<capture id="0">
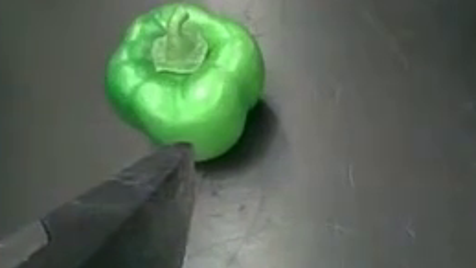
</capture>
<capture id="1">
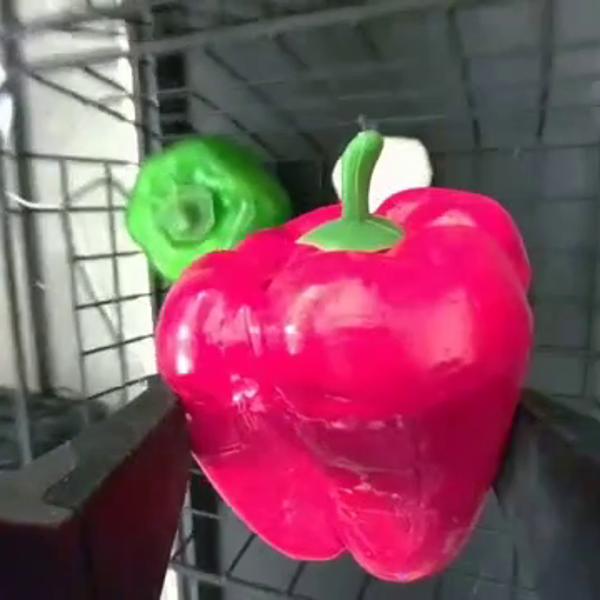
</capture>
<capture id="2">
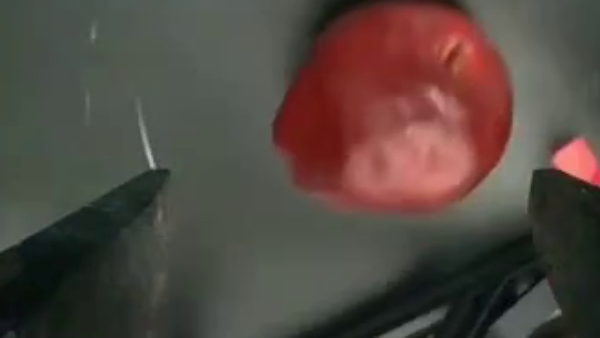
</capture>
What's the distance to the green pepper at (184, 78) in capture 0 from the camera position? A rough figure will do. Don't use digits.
eleven inches

